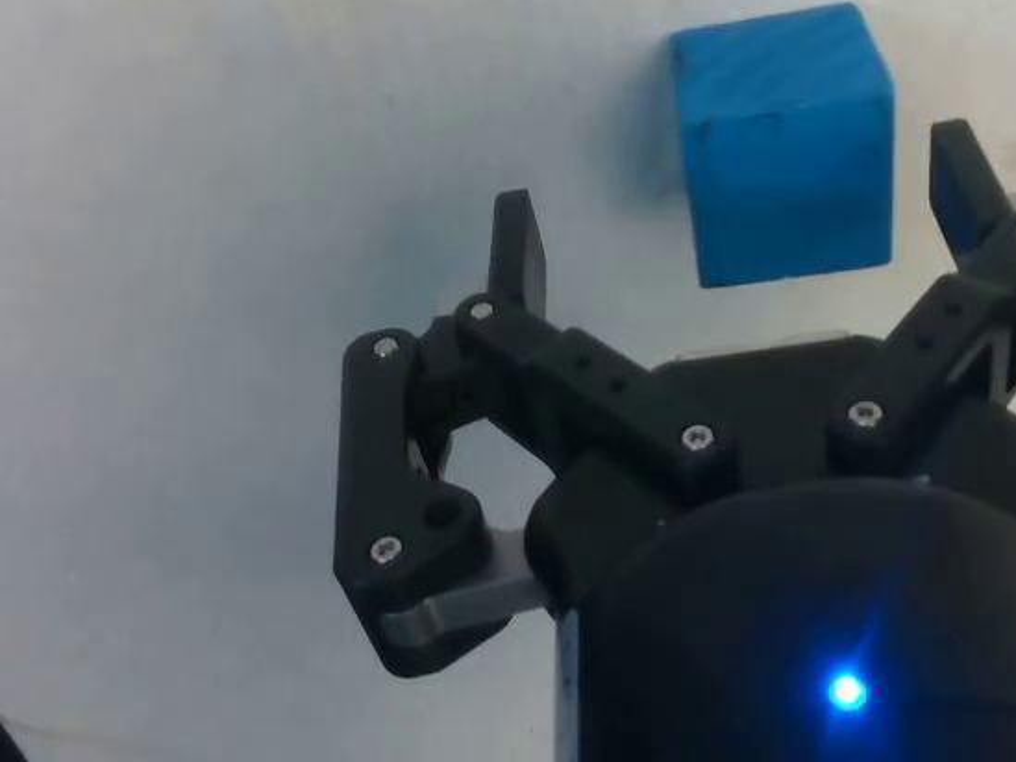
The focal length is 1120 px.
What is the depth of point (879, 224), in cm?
27.4
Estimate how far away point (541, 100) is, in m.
0.313
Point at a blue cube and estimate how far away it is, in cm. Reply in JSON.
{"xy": [787, 139], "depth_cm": 26.1}
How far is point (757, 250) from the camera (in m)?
0.280
